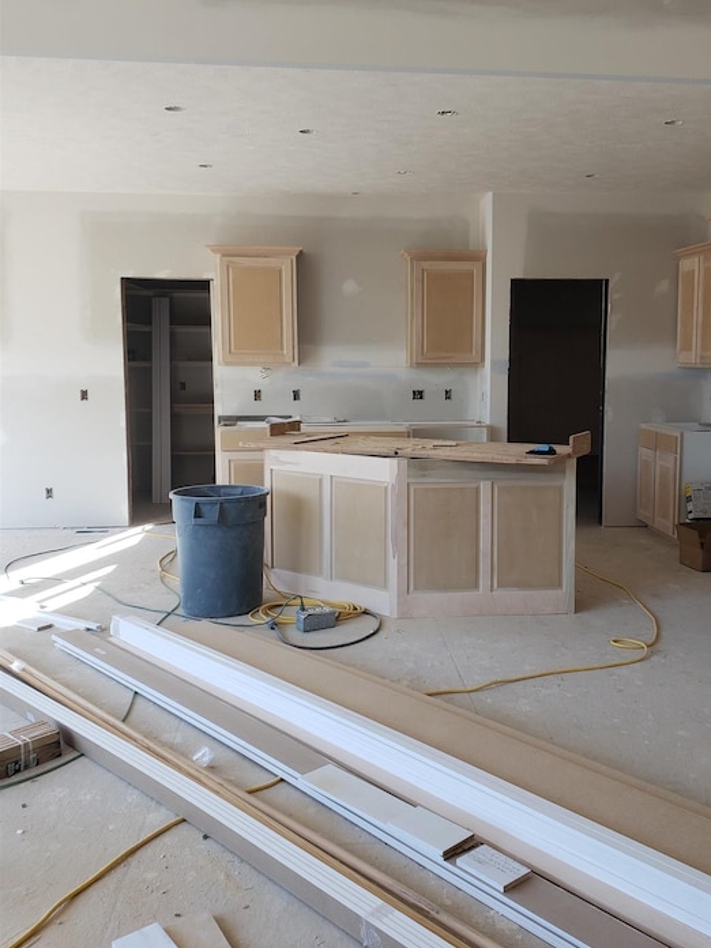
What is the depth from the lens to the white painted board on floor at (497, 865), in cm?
226.6
